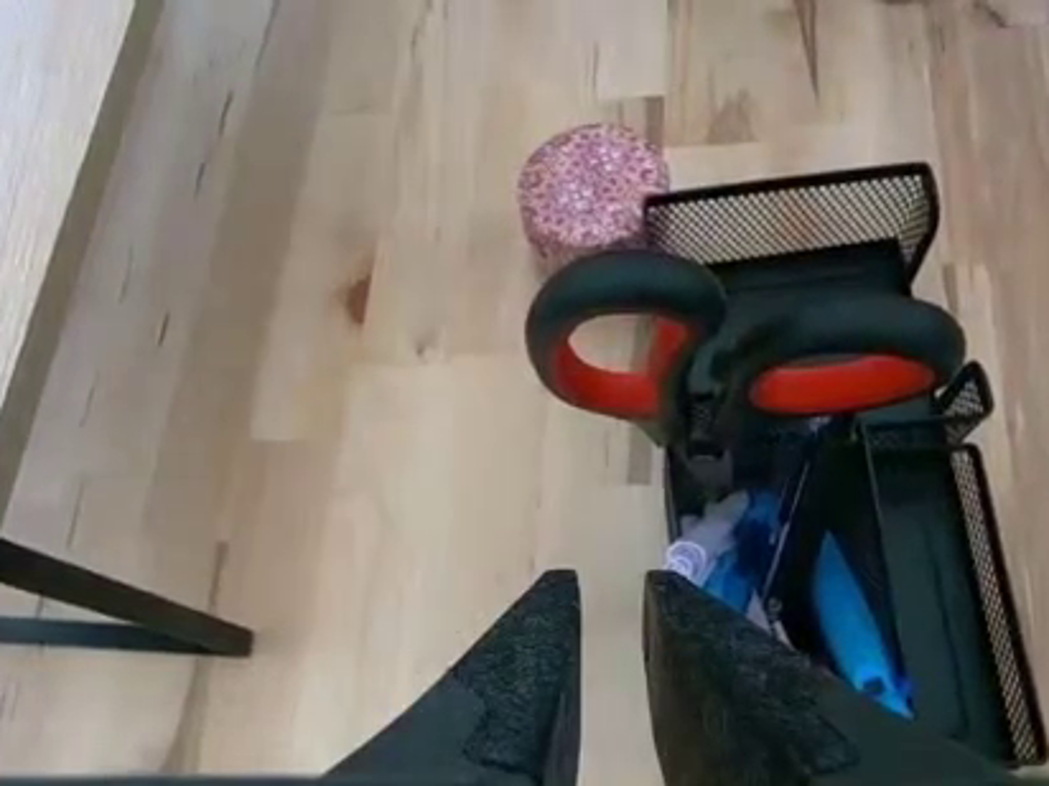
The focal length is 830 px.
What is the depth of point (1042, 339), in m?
0.322
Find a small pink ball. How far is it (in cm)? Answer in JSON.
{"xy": [594, 186], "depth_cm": 33.3}
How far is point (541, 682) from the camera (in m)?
0.073
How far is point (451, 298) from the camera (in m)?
0.371
